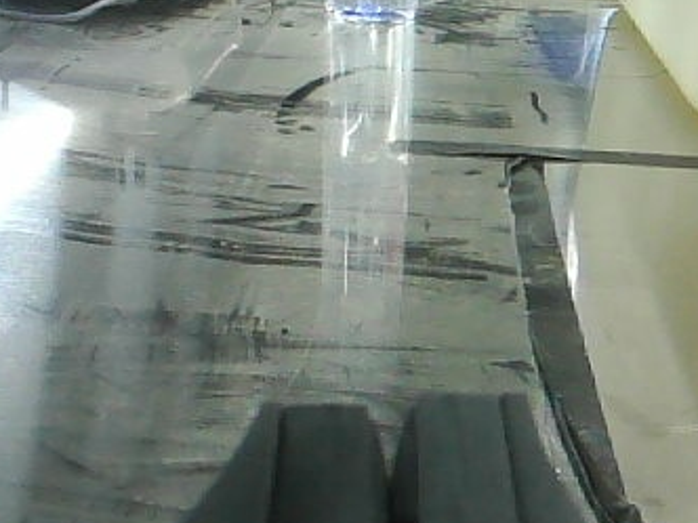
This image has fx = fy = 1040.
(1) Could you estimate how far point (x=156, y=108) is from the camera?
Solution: roughly 503 mm
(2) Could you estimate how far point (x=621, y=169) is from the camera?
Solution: roughly 450 mm
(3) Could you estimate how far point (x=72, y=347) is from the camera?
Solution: roughly 303 mm
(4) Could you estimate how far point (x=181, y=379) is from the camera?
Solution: roughly 291 mm
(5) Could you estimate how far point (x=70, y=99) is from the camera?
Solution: roughly 505 mm
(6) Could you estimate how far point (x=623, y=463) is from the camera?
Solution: roughly 265 mm
